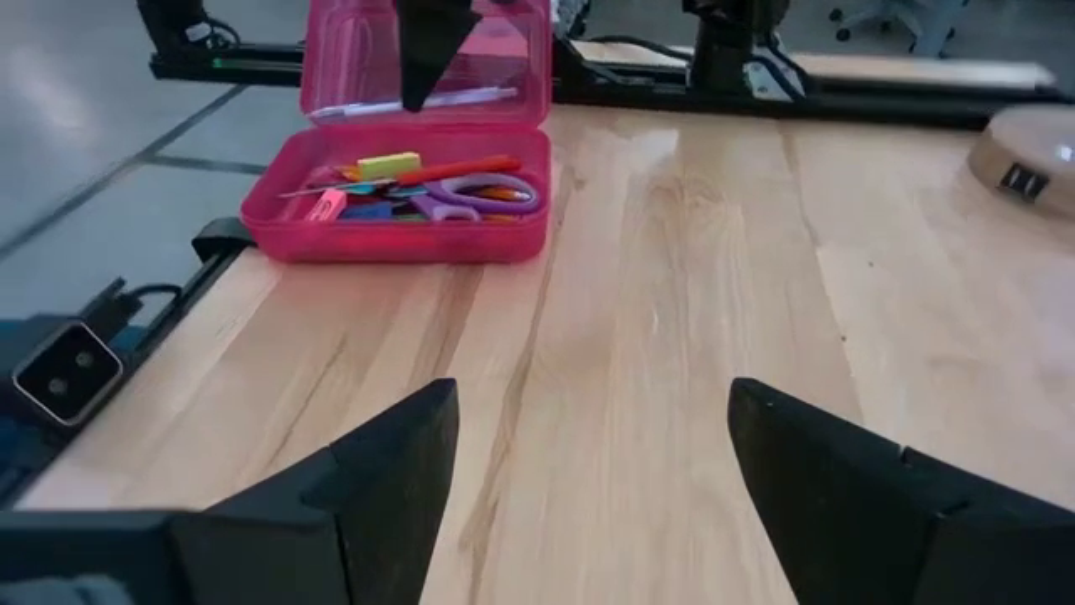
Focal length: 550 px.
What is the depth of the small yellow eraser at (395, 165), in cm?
43.0
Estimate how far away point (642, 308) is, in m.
0.36
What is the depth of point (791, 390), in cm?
30.8
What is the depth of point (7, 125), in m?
2.33
